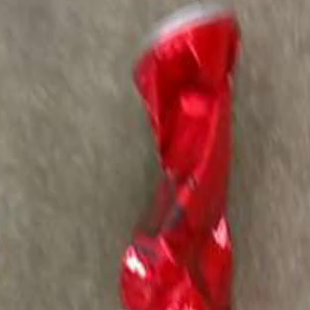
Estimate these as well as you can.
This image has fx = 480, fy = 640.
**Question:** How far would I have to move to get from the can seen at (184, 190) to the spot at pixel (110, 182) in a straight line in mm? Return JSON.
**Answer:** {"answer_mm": 75}

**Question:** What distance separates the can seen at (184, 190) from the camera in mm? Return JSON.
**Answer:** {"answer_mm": 217}

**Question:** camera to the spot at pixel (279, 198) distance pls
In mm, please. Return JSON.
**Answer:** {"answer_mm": 245}

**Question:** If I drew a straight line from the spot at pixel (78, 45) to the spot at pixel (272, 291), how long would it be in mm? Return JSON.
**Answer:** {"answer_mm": 157}

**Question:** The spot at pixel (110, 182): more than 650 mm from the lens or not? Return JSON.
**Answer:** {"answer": false}

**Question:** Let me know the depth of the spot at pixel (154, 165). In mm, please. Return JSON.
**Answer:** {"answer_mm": 274}

